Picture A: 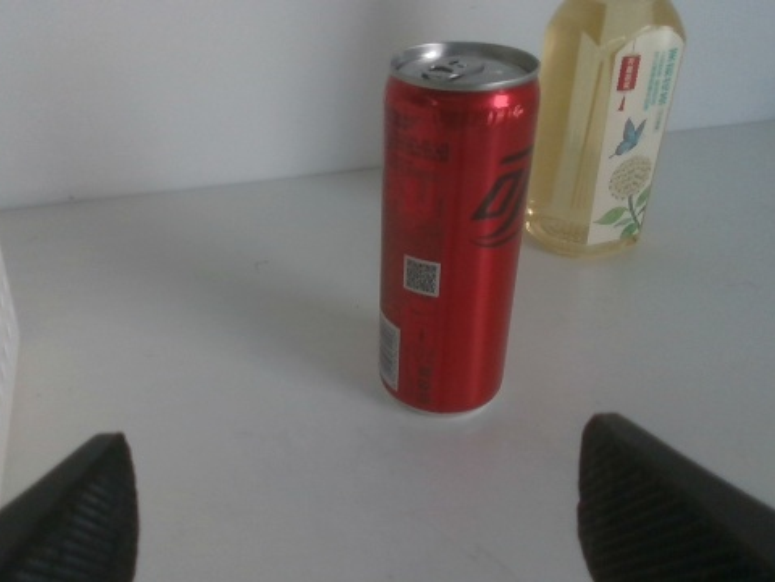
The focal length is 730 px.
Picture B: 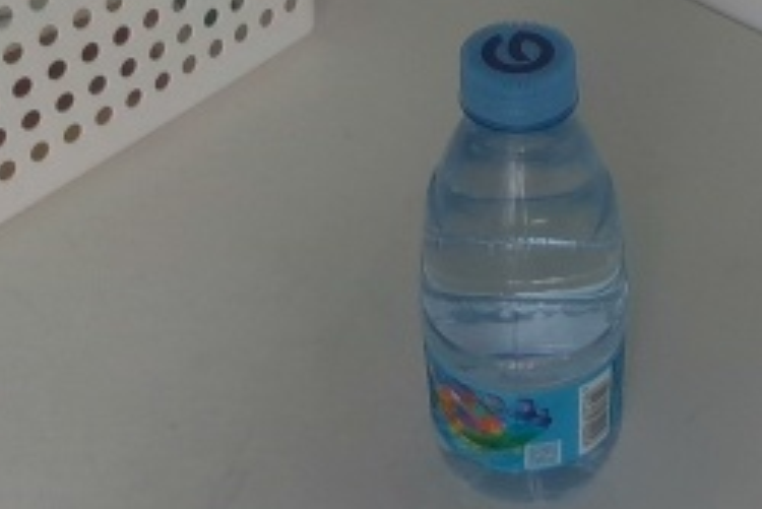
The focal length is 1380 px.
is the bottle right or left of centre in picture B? right
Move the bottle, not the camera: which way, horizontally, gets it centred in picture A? left
